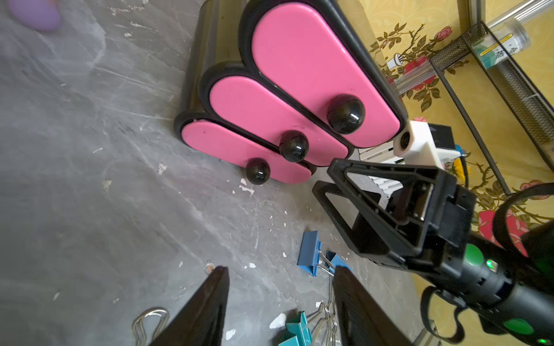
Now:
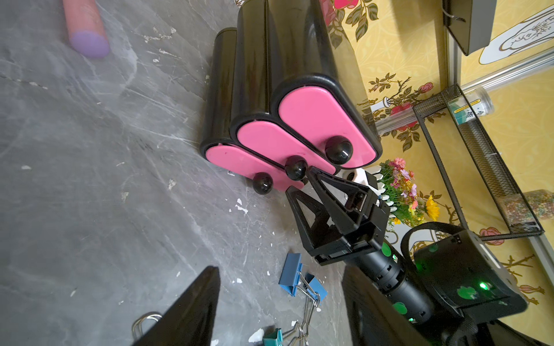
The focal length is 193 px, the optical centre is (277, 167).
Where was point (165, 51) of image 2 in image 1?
[138, 24]
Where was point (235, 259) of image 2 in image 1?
[244, 243]
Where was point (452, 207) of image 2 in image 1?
[485, 164]
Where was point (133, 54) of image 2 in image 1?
[99, 28]
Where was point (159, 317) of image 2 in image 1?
[165, 313]
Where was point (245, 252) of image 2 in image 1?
[256, 235]
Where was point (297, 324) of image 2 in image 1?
[322, 305]
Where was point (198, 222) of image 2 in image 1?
[198, 207]
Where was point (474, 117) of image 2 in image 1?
[506, 56]
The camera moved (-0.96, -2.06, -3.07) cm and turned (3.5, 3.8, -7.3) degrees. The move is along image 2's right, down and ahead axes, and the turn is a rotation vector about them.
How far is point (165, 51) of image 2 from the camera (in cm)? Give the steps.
Match in image 1: (138, 24)
Lens distortion: small, but non-square pixels can throw off triangulation
Depth by eye ≈ 25.9 cm
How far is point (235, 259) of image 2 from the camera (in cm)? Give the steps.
Match in image 1: (244, 243)
Lens distortion: small, but non-square pixels can throw off triangulation
Depth by eye ≈ 25.0 cm
